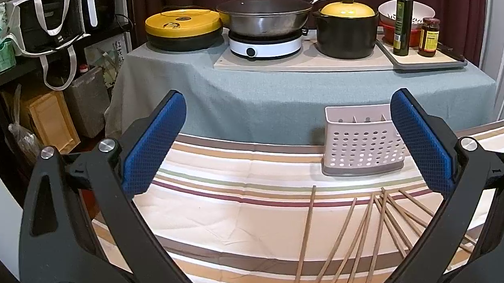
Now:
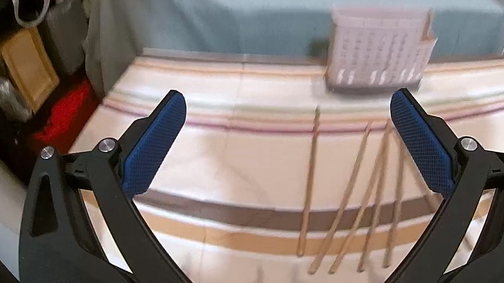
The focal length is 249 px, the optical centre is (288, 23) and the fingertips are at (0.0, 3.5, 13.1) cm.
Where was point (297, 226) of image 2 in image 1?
[293, 272]
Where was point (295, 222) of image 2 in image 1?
[292, 268]
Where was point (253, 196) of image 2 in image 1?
[260, 250]
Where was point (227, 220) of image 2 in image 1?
[239, 267]
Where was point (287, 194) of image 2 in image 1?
[287, 249]
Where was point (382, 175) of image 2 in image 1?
[363, 236]
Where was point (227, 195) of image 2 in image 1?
[239, 249]
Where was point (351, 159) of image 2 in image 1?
[339, 224]
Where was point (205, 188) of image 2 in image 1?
[222, 244]
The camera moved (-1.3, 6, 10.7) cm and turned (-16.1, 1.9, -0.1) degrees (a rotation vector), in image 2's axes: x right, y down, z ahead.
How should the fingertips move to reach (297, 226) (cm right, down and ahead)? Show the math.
In image 1: (293, 272)
Lens distortion: too large to triangulate
Depth ≈ 21.7 cm
Right of the camera ≈ 1.0 cm
Down from the camera ≈ 23.8 cm
From the fingertips = (right, down, depth) − fingertips = (1.0, 23.8, 21.7) − (0.0, 3.5, 13.1) = (1.0, 20.3, 8.6) cm
Between the fingers? no
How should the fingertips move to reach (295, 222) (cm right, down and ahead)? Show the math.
In image 1: (292, 268)
Lens distortion: too large to triangulate
Depth ≈ 22.2 cm
Right of the camera ≈ 0.7 cm
Down from the camera ≈ 23.5 cm
From the fingertips = (right, down, depth) − fingertips = (0.7, 23.5, 22.2) − (0.0, 3.5, 13.1) = (0.7, 20.0, 9.1) cm
Between the fingers? no
